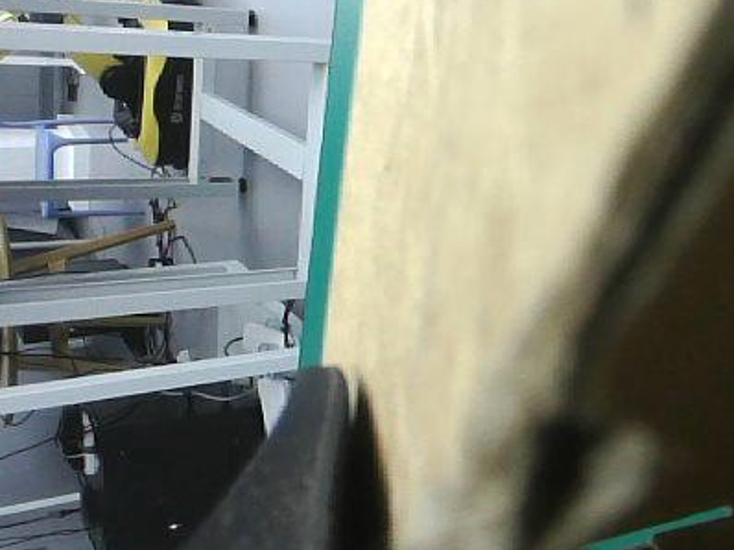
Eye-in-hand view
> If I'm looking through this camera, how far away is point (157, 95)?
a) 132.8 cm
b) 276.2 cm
b) 276.2 cm
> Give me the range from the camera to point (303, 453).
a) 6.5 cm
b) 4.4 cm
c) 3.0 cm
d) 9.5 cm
d) 9.5 cm
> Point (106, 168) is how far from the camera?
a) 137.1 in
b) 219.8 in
a) 137.1 in
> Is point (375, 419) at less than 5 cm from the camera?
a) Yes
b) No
b) No
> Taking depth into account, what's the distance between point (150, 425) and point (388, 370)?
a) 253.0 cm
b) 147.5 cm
a) 253.0 cm
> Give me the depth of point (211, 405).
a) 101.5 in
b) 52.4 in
a) 101.5 in
